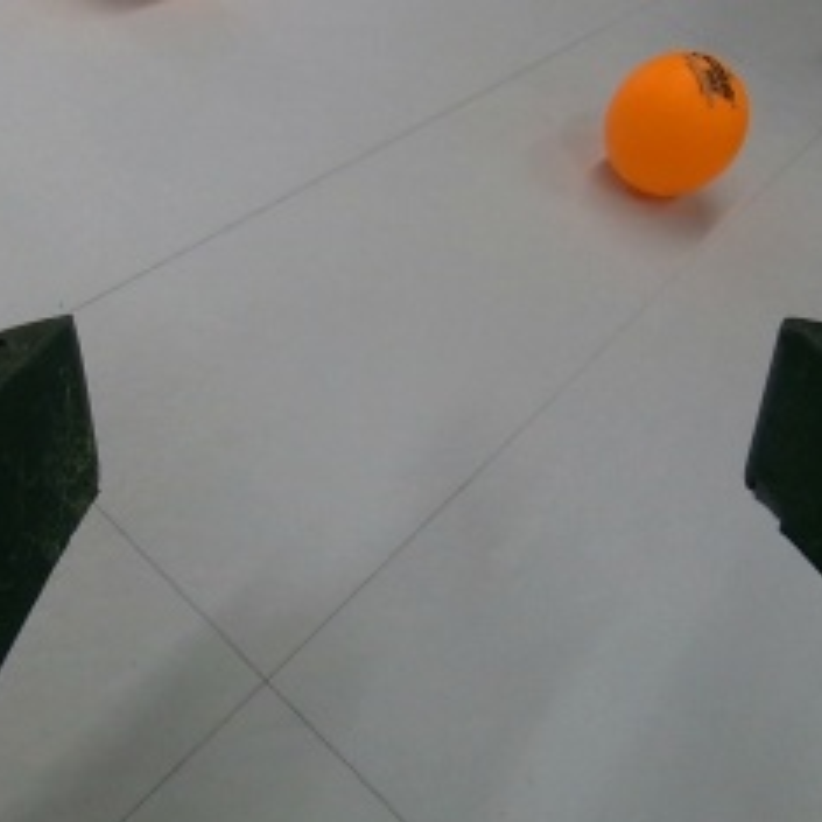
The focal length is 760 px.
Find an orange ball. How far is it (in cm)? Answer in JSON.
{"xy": [680, 103], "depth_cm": 20.8}
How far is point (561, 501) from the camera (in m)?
0.16
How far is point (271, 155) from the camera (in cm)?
21.8
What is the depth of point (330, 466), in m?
0.16
